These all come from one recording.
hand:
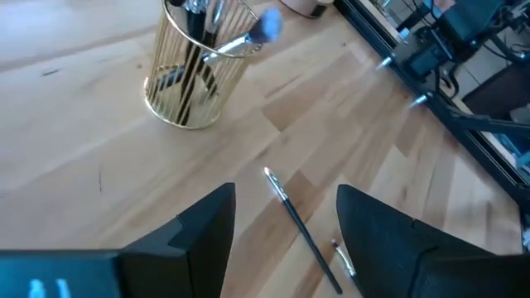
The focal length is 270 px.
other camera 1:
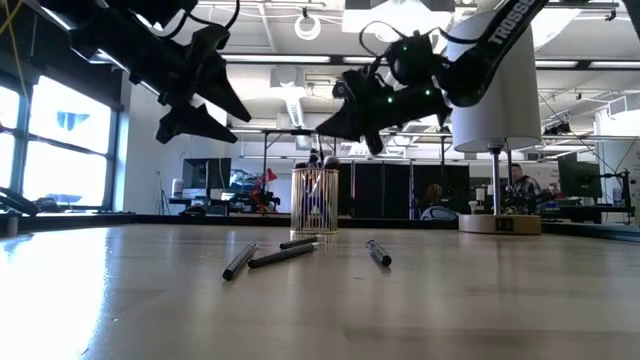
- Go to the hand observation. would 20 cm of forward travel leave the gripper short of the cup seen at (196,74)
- no
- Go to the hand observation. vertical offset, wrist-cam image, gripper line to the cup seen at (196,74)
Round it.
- 4 cm up
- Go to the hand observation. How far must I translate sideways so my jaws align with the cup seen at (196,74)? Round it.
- 7 cm to the left
